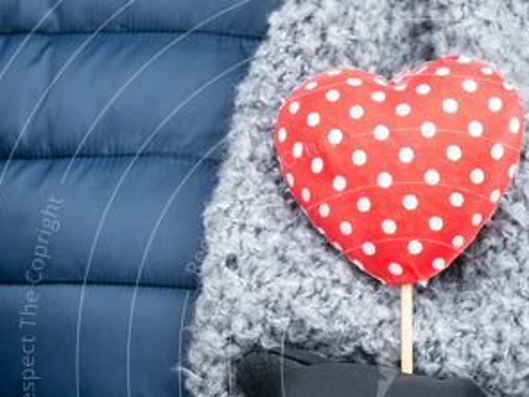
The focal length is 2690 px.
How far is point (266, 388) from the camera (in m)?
0.910
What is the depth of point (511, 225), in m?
0.934
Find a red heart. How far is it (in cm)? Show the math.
Pixel: (402, 160)
Edges: (287, 185), (522, 133)
Size in the image = sqrt((522 - 287)^2 + (185 - 133)^2) = 241 px
Real size: about 8.2 cm
Depth = focal length * real size / size in the image = 2690 * 8.2 / 241 = 91.5 cm
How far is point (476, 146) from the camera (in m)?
0.919
